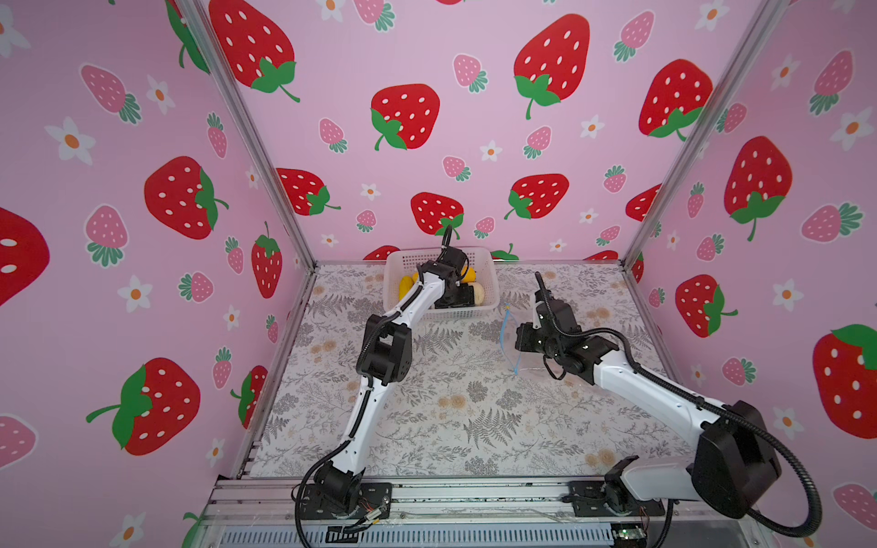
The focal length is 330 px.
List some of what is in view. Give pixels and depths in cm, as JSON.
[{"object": "aluminium base rail frame", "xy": [242, 512], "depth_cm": 74.4}]
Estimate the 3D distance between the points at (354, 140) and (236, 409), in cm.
78.7
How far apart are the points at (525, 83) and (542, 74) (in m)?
0.045
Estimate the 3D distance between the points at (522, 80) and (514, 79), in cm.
2.2
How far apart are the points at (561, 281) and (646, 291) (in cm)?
29.7
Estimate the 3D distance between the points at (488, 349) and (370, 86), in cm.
77.5
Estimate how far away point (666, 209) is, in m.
1.061
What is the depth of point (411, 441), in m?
0.843
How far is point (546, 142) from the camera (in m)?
0.940
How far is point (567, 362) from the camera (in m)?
0.616
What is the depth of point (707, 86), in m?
0.830
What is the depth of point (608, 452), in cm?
82.7
